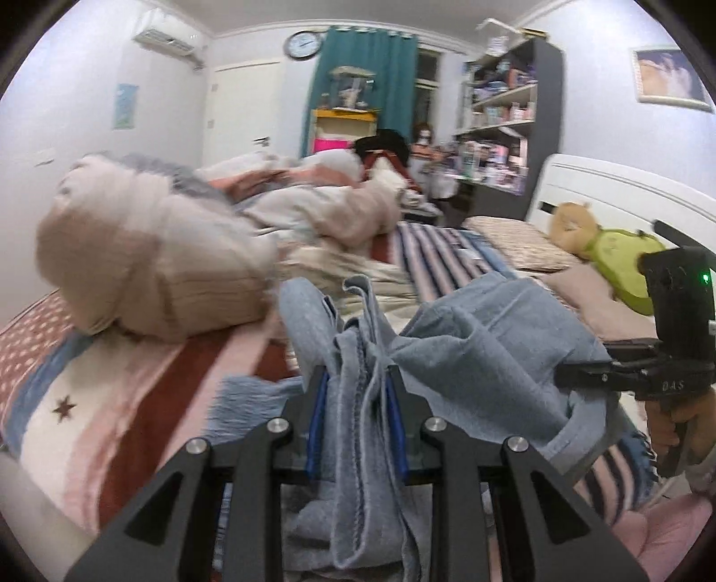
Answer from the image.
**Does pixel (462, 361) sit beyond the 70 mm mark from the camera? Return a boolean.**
true

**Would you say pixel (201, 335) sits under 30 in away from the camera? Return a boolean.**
true

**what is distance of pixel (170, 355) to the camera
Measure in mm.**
approximately 350 mm

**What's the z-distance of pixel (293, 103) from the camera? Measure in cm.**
approximately 241.5 cm

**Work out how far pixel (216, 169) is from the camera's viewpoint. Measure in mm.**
approximately 547 mm

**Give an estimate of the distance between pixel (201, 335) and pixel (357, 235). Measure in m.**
approximately 0.538 m

